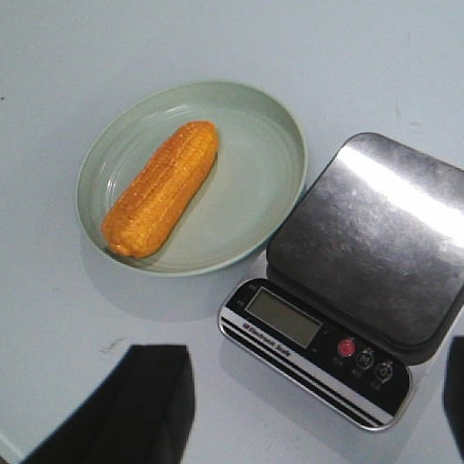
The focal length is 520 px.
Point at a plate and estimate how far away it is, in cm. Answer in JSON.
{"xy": [252, 188], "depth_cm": 44.2}
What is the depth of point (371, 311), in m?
0.346
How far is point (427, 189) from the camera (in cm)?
38.4
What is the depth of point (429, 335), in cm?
33.3
